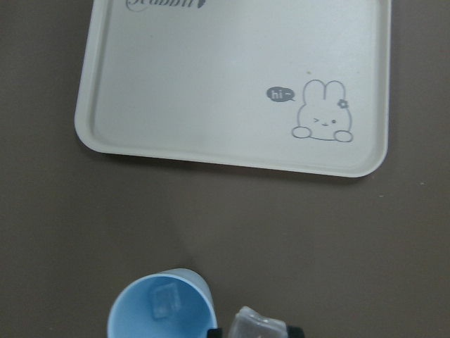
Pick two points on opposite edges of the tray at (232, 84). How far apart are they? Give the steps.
Physical size ≈ 31.7 cm
Opposite edges: (80, 81), (389, 89)
Size in pixels = √((389 − 80)² + (89 − 81)²) = 309 px
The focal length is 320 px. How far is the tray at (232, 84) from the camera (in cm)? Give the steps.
Depth = focal length × physical size ÷ size in pixels = 320 × 31.7 ÷ 309 = 32.8 cm
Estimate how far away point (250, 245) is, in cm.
31.5
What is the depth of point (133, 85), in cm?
34.1
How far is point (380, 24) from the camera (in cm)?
33.9
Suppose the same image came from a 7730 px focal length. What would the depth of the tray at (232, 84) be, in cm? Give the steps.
Depth = focal length × physical size ÷ size in pixels = 7730 × 31.7 ÷ 309 = 793.0 cm
